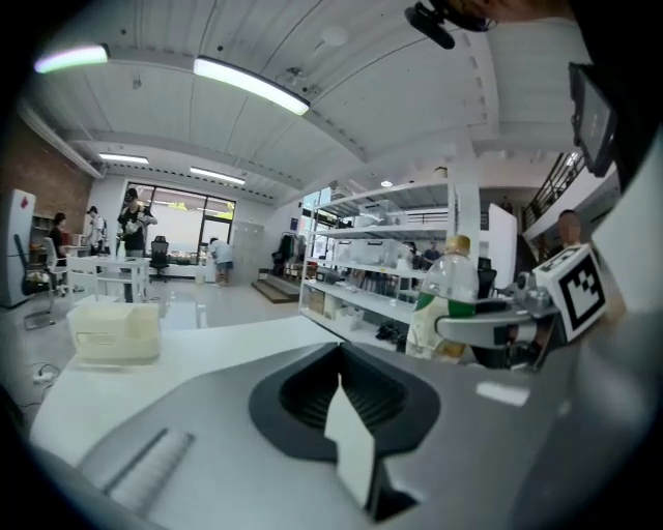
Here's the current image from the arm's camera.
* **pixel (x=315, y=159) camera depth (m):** 2.63
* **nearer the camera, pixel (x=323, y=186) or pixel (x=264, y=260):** pixel (x=323, y=186)
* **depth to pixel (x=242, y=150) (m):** 2.25
